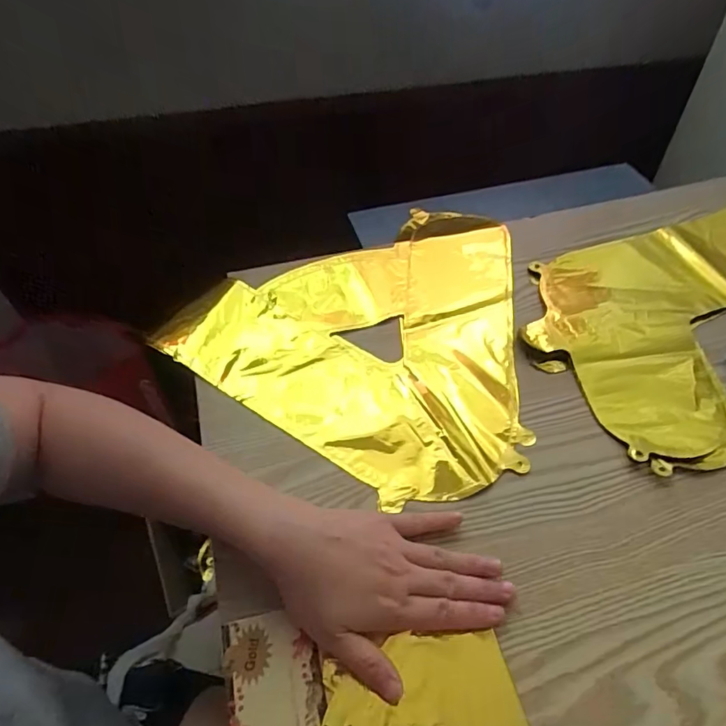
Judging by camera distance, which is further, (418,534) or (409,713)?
(418,534)

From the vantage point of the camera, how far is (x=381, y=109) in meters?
0.933

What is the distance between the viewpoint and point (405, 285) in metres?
0.518

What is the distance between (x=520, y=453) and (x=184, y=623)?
486 mm

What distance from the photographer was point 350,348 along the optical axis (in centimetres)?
46.3

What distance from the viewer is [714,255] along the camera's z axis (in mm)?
544

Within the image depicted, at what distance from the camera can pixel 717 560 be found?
325 mm

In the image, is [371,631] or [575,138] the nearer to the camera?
[371,631]

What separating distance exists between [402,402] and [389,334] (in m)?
0.083

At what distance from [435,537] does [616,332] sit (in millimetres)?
270

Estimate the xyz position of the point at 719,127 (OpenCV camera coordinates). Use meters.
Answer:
(0.679, -0.441, 0.971)

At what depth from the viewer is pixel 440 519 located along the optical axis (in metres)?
0.344

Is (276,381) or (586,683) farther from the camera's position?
(276,381)

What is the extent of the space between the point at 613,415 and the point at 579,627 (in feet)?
0.576

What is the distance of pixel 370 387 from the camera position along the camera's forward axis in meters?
0.429

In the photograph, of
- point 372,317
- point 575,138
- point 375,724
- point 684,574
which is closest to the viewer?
point 375,724

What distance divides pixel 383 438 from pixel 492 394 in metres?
0.102

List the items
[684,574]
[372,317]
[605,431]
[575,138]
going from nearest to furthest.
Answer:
[684,574]
[605,431]
[372,317]
[575,138]

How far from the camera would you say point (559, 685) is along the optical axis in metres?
0.276

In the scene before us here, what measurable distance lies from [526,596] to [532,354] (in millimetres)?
217

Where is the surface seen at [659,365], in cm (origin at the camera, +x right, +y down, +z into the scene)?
(26.4, 0.4, 43.7)

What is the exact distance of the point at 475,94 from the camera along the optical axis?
0.893 m

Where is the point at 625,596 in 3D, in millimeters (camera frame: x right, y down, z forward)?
(174, 155, 311)
